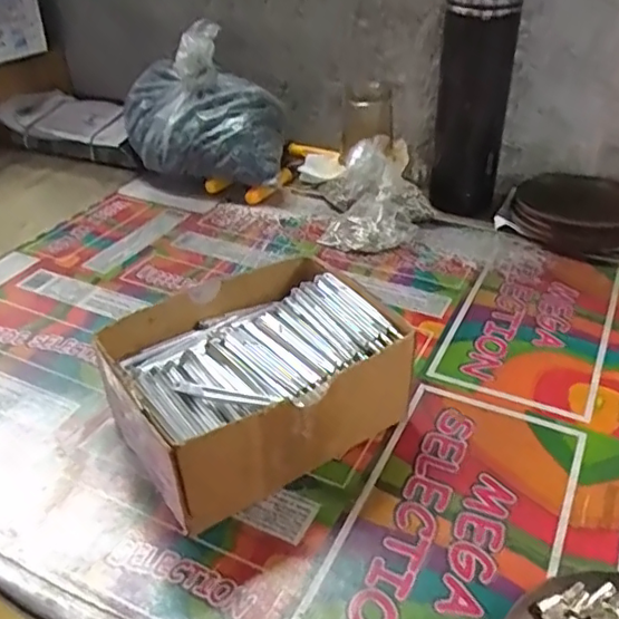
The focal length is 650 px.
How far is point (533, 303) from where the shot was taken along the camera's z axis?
52.2cm

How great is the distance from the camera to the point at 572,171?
0.65 metres

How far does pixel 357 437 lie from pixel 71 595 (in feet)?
0.58

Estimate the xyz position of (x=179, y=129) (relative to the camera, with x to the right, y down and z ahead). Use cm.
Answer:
(-13.1, -18.0, 65.1)

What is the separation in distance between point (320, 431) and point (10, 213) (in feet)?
1.40

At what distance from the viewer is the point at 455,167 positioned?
0.62 m

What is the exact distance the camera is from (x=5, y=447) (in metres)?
0.40

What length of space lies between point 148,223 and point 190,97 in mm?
144

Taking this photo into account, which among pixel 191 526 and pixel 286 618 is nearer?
pixel 286 618

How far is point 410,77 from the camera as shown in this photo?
67.8 centimetres

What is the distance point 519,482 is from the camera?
1.231 ft

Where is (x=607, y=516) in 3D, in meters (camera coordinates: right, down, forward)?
(0.163, 0.114, 0.357)

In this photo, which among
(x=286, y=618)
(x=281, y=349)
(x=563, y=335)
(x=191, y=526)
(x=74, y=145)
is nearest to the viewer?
(x=286, y=618)

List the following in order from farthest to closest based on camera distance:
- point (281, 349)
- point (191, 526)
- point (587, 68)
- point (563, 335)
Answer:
point (587, 68) > point (563, 335) > point (281, 349) > point (191, 526)

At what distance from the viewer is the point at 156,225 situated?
628mm

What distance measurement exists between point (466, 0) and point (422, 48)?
0.11 m

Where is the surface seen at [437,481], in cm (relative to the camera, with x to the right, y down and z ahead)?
(7.5, 10.0, 37.8)

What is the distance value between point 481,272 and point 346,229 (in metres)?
0.13

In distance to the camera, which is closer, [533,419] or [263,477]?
[263,477]

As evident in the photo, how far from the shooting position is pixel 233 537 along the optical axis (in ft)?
1.15

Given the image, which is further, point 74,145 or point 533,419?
point 74,145

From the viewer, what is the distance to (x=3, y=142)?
0.73 meters

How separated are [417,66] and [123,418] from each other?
1.547ft
